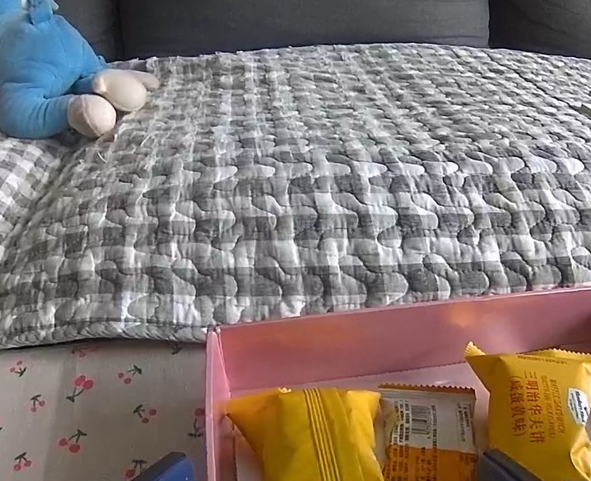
Can you tell me which is farther away, the plain yellow packet at (335,479) or the blue plush toy at (32,56)?
Answer: the blue plush toy
The labelled yellow packet at (539,417) or the pink box at (406,339): which one is nearer the camera?
Answer: the labelled yellow packet
Is the surface at (317,336) in excess of 20 cm from the lens?
Answer: yes
Less than 16 cm from the camera: is that where the surface at (157,403) is?
Answer: no
